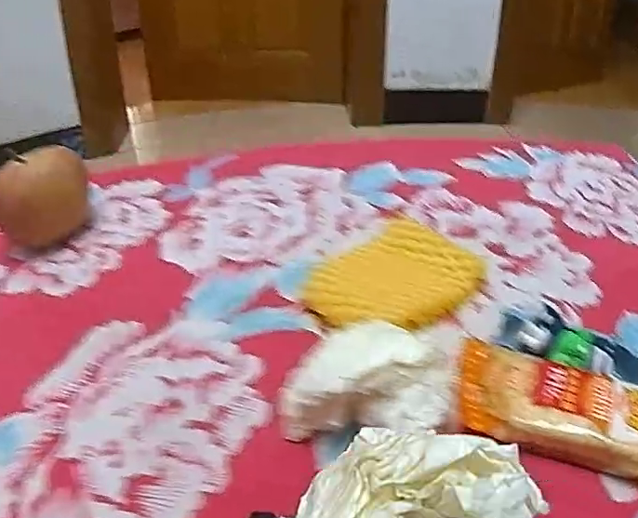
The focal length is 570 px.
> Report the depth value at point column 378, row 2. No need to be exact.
Maybe 65 inches.
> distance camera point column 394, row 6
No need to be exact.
About 65 inches.
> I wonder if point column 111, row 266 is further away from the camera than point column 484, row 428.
yes
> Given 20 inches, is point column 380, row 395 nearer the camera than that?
yes
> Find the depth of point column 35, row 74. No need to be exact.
Close to 64 inches.
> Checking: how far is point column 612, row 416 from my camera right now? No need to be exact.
Maybe 8 inches.
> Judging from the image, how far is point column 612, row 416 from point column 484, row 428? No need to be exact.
I'd say 2 inches.
